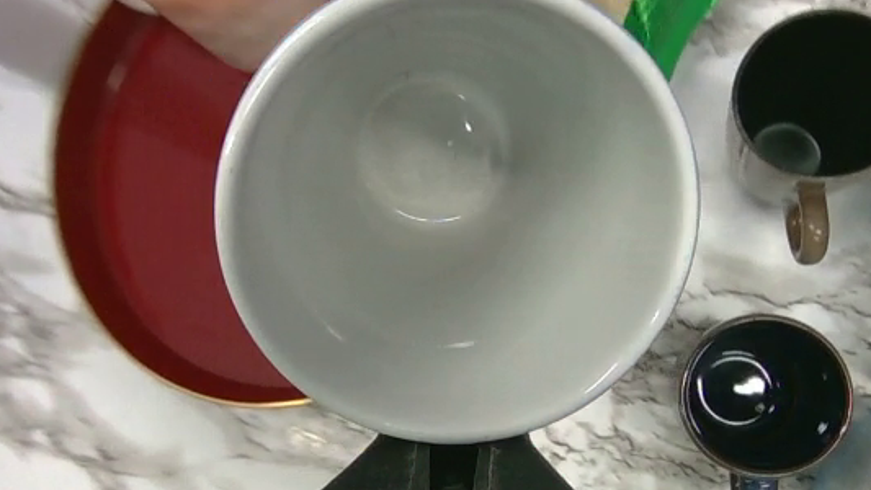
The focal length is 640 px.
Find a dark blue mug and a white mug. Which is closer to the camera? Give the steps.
Dark blue mug: at (765, 386), depth ≈ 31.1 cm
White mug: at (456, 193), depth ≈ 15.3 cm
Depths: 15.3 < 31.1
Answer: white mug
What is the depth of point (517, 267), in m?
0.13
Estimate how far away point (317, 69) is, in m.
0.09
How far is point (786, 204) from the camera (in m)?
0.28
